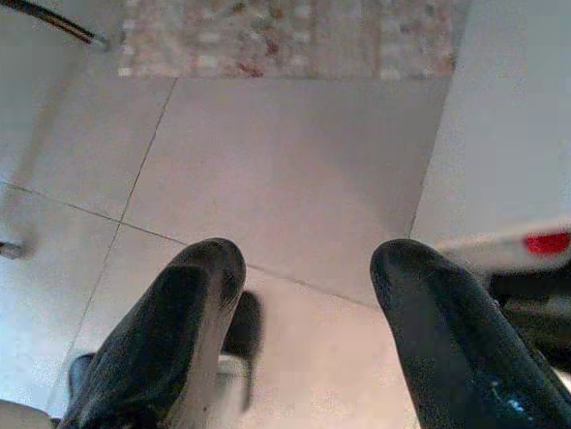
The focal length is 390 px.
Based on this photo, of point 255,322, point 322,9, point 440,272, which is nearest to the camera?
point 440,272

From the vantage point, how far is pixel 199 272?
0.075m

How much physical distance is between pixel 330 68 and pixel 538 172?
1.519ft

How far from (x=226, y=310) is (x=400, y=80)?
72.7 centimetres

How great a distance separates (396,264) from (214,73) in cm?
72.6

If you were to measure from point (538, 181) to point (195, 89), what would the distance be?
0.586 metres

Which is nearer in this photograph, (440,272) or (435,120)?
(440,272)

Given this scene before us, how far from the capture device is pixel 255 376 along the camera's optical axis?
0.654 meters

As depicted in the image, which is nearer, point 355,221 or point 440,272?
point 440,272

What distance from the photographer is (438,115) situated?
71.7 cm

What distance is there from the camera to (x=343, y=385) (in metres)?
0.651

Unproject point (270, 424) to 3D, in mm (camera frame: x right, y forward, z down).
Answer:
(-25, 644, 346)

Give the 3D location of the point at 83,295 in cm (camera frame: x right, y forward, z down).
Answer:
(-35.5, 68.2, 14.3)

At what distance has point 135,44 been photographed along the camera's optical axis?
2.474 feet

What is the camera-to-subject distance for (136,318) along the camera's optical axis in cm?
6.4

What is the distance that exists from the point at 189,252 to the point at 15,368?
0.774 meters

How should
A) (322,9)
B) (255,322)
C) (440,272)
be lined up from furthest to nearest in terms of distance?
(322,9)
(255,322)
(440,272)

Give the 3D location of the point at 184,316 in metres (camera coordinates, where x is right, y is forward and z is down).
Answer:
(-0.017, 0.064, 0.017)

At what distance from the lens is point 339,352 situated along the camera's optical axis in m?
0.658

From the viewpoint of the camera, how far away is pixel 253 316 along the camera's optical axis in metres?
0.669

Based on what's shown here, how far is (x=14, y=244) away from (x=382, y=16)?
31.51 inches

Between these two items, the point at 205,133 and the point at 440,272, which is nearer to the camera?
the point at 440,272

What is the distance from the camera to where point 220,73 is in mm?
741
